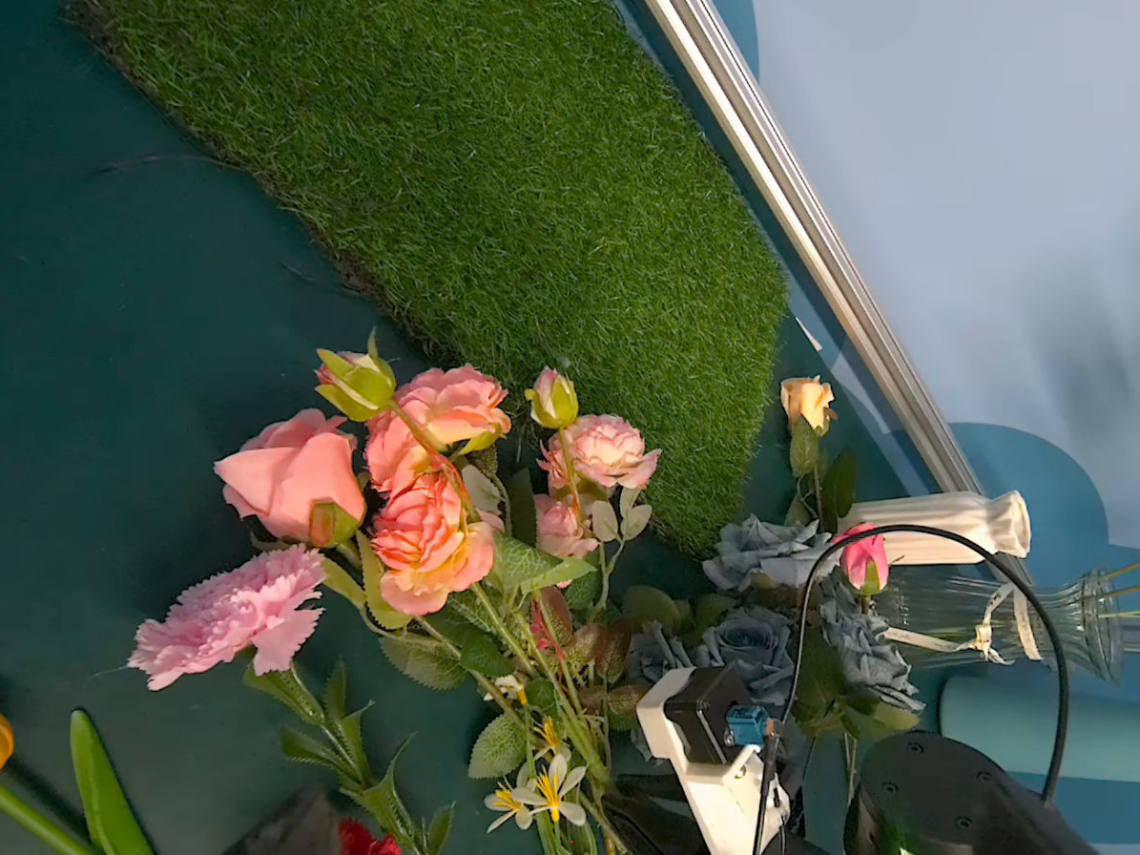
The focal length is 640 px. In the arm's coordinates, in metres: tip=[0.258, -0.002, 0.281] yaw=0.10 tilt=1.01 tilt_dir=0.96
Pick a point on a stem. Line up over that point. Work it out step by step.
Stem: pixel (52, 835)
Going straight down, the gripper lands at: (215, 658)
Error right in the image ≈ -0.045 m
Error up in the image ≈ -0.054 m
Image right, in the arm's axes = (cos(yaw), sin(yaw)) = (cos(0.10), sin(0.10)) = (0.995, 0.100)
Image up, in the arm's axes = (-sin(yaw), cos(yaw)) = (-0.100, 0.995)
Move = error right * image right + error up * image up = -0.045 * (0.995, 0.100) + (-0.054) * (-0.100, 0.995) = (-0.039, -0.058) m
New position = tip + move = (0.258, -0.002) + (-0.039, -0.058) = (0.219, -0.060) m
Distance to move = sqrt((-0.039)^2 + (-0.058)^2) = 0.070 m
Already lined up (within 0.02 m)? 0.070 >= 0.02, so no
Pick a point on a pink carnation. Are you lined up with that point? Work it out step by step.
Pink carnation: pixel (238, 612)
Going straight down, the gripper lands at: (215, 658)
Error right in the image ≈ -0.007 m, after correcting for the viewing angle (in raw pixels, the point is right of the landing spot)
Error up in the image ≈ 0.019 m
Image right, in the arm's axes = (cos(yaw), sin(yaw)) = (cos(0.10), sin(0.10)) = (0.995, 0.100)
Image up, in the arm's axes = (-sin(yaw), cos(yaw)) = (-0.100, 0.995)
Move = error right * image right + error up * image up = -0.007 * (0.995, 0.100) + 0.019 * (-0.100, 0.995) = (-0.009, 0.018) m
New position = tip + move = (0.258, -0.002) + (-0.009, 0.018) = (0.249, 0.016) m
Distance to move = sqrt((-0.009)^2 + 0.018^2) = 0.02012 m
Lined up (within 0.02 m)? 0.02012 >= 0.02, so no
